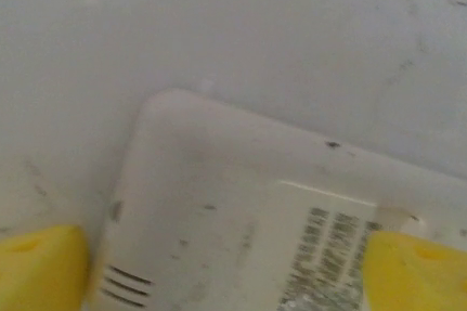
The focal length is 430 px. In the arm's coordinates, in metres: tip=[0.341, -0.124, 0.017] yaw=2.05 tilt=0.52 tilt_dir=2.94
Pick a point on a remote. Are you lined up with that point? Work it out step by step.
Remote: at (203, 175)
Where the gripper would land: (227, 250)
Error right in the image: about -0.009 m
Error up in the image: about 0.020 m
Image right, in the arm's axes = (cos(yaw), sin(yaw)) = (cos(2.05), sin(2.05)) = (-0.461, 0.887)
Image up, in the arm's axes = (-sin(yaw), cos(yaw)) = (-0.887, -0.461)
Move = error right * image right + error up * image up = -0.009 * (-0.461, 0.887) + 0.020 * (-0.887, -0.461) = (-0.014, -0.017) m
Goal = tip + move = (0.341, -0.124) + (-0.014, -0.017) = (0.327, -0.141) m
Distance to move = sqrt((-0.014)^2 + (-0.017)^2) = 0.022 m
Lined up (within 0.02 m)? 0.022 >= 0.02, so no
